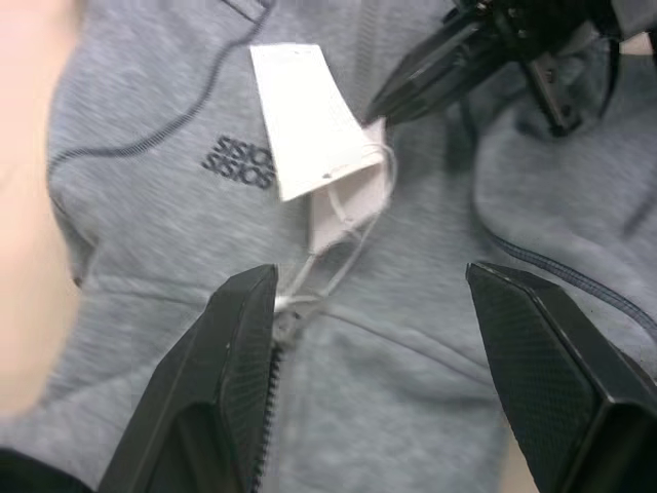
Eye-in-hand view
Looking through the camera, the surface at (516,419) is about 3 in away.
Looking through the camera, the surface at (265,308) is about 3 in away.
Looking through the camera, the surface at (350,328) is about 6 in away.
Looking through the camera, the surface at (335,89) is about 9 in away.
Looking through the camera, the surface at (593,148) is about 8 in away.
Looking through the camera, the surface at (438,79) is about 7 in away.
